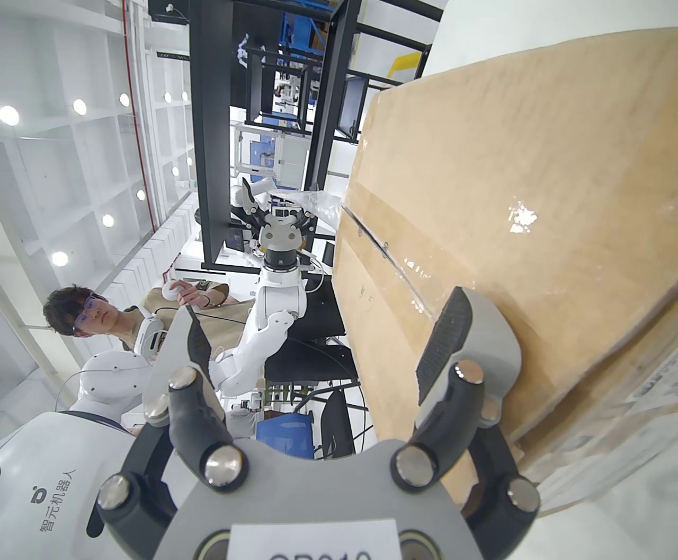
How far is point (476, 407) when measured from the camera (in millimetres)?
65

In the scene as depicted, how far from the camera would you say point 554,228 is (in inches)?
2.97

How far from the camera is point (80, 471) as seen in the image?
32.7 cm

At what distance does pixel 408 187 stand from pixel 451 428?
0.142 m

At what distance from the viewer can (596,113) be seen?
0.065 m

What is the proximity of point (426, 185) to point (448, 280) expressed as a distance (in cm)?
6.0

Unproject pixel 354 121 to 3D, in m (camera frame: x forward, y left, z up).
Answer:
(1.763, -0.149, 1.097)

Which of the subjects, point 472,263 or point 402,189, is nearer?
point 472,263

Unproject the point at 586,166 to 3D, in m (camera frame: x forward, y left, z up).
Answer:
(0.067, -0.073, 0.032)

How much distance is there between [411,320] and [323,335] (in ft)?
3.345

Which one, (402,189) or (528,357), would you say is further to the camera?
(402,189)

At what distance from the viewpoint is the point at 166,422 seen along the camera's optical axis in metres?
0.071

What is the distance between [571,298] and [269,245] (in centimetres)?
42.3

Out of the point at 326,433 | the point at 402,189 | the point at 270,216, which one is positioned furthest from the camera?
the point at 326,433

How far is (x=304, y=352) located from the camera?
3.397ft

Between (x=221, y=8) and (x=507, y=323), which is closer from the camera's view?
(x=507, y=323)

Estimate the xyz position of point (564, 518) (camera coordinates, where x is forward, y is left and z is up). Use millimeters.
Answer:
(189, -195, -201)

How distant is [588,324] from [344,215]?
0.851 ft

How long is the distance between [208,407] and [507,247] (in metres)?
0.111

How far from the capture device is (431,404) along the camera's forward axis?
0.070m

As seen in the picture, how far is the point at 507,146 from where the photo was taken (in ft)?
0.309

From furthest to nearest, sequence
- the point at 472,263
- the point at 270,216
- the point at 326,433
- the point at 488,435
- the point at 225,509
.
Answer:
the point at 326,433, the point at 270,216, the point at 472,263, the point at 488,435, the point at 225,509

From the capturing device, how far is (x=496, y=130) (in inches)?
3.94
